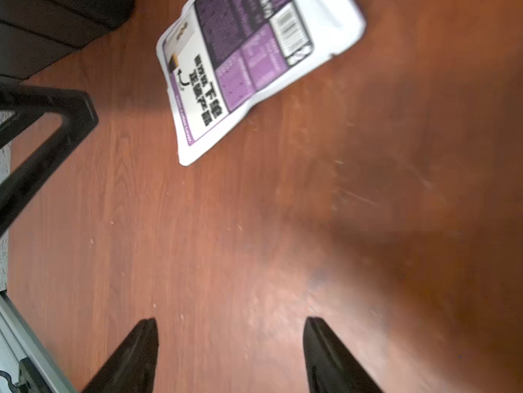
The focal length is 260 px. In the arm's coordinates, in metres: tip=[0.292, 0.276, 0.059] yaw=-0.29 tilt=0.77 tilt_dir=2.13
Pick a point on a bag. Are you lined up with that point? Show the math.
Bag: at (259, 58)
Spot straight below the gripper: (291, 291)
Gap right in the image ≈ -0.014 m
Gap up in the image ≈ 0.115 m
Image right, in the arm's axes = (cos(yaw), sin(yaw)) = (cos(-0.29), sin(-0.29)) = (0.958, -0.286)
Image up, in the arm's axes = (-sin(yaw), cos(yaw)) = (0.286, 0.958)
Move = gap right × image right + gap up × image up = -0.014 × (0.958, -0.286) + 0.115 × (0.286, 0.958) = (0.019, 0.114) m
New position = tip + move = (0.292, 0.276) + (0.019, 0.114) = (0.311, 0.390) m
Length of the move = √(0.019² + 0.114²) = 0.116 m
Lined up (within 0.02 m)? 0.116 ≥ 0.02, so no
